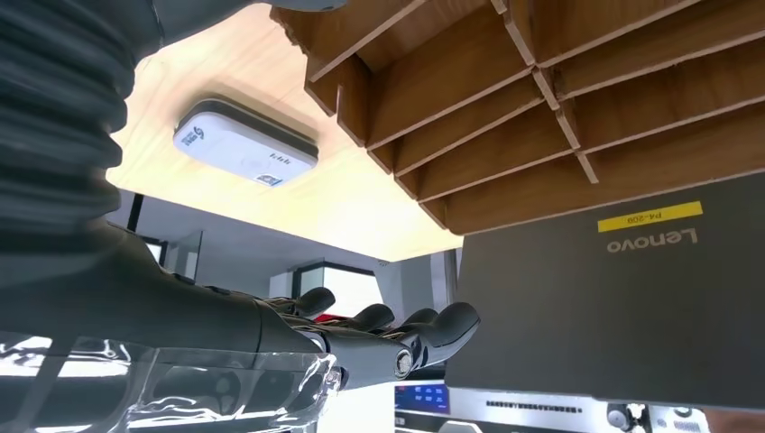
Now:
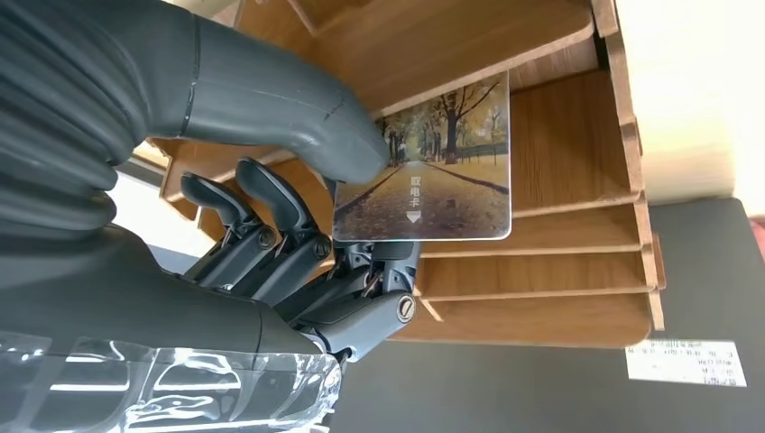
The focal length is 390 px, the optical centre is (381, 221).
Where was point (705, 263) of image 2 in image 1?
out of view
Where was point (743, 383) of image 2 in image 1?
out of view
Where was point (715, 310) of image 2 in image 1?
out of view
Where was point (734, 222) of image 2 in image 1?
out of view
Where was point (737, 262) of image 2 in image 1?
out of view
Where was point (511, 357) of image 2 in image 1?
[649, 256]
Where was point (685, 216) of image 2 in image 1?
out of view
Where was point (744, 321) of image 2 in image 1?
out of view
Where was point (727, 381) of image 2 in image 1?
out of view
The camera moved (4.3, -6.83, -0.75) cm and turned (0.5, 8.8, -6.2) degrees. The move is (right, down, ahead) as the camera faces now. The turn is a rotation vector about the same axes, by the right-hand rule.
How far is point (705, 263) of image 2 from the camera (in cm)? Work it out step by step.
Match in image 1: out of view, so can't triangulate
Depth ~ 31.0 cm
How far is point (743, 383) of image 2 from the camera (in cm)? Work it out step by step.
Match in image 1: out of view, so can't triangulate
Depth ~ 26.2 cm
